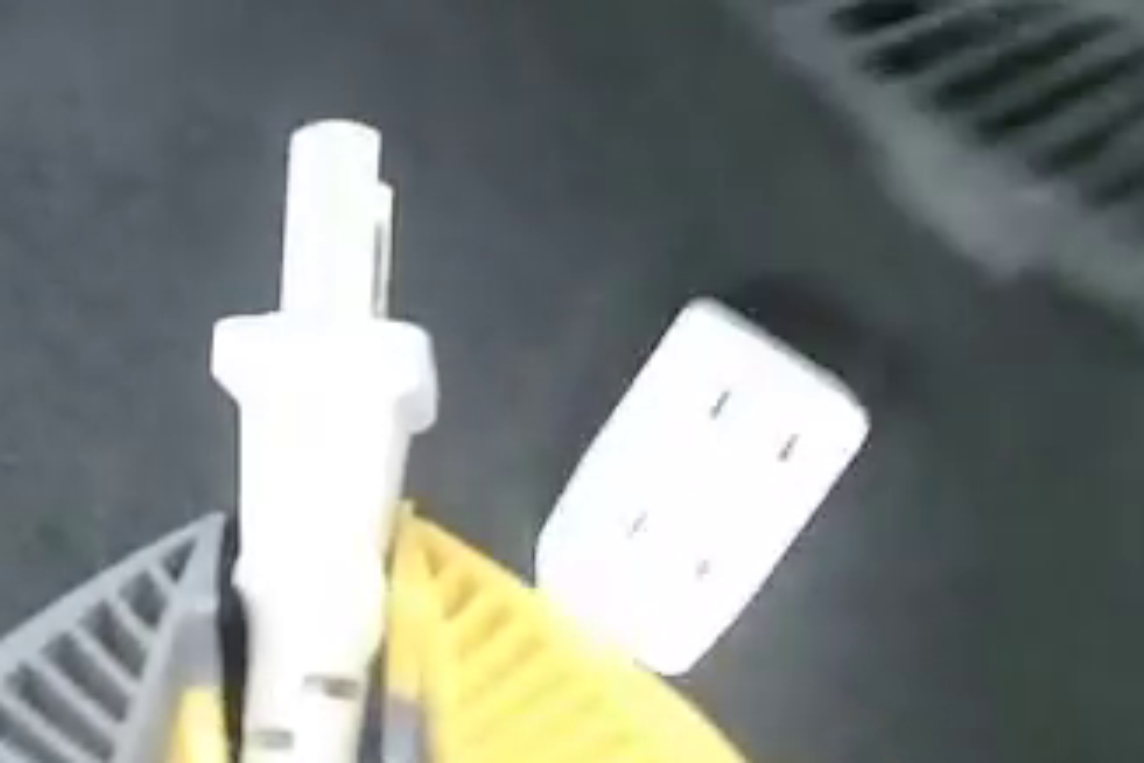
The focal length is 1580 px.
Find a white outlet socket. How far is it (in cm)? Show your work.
Pixel: (697, 484)
Edges: (603, 431), (784, 551)
Size in the image = sqrt((784 - 603)**2 + (551 - 431)**2) = 217 px
Real size ~ 3.3 cm
Distance from the camera = focal length * real size / size in the image = 1580 * 3.3 / 217 = 24.0 cm
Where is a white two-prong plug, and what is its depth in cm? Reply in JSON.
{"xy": [313, 495], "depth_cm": 12.3}
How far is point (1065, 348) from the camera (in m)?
0.246
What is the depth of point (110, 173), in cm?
26.5
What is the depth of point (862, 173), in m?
0.245
